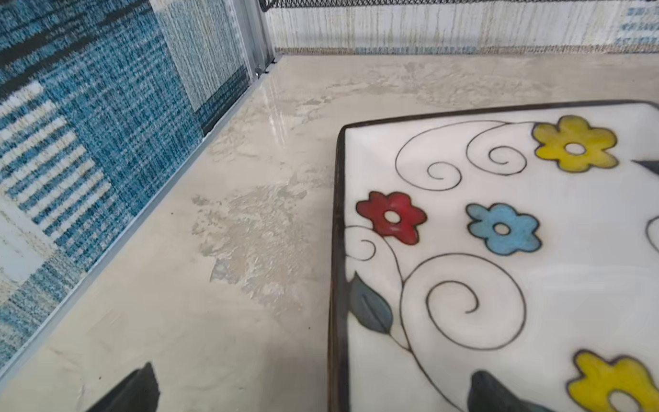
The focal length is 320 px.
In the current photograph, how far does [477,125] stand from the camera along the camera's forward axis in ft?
0.770

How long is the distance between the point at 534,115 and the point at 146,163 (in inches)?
14.50

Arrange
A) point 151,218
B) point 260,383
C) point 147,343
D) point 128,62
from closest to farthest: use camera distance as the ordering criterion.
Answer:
point 260,383
point 147,343
point 151,218
point 128,62

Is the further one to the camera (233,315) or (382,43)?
(382,43)

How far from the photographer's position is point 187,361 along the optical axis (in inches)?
6.98

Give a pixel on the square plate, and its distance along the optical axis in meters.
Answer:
(566, 276), 0.155 meters

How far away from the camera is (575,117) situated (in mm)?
228

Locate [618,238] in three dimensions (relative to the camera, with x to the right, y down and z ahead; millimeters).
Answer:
(142, 15, 166)

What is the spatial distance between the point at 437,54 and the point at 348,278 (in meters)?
0.343

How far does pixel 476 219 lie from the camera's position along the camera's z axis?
0.182m

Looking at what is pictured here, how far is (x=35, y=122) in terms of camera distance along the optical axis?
0.247 metres

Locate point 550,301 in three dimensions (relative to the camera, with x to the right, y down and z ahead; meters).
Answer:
(0.097, 0.040, 0.147)

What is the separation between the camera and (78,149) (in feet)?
0.920

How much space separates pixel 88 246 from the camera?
0.301 metres

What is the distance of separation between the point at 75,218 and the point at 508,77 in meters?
0.446

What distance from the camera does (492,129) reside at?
0.757 feet

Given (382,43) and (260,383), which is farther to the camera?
(382,43)

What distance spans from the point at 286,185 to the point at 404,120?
105mm
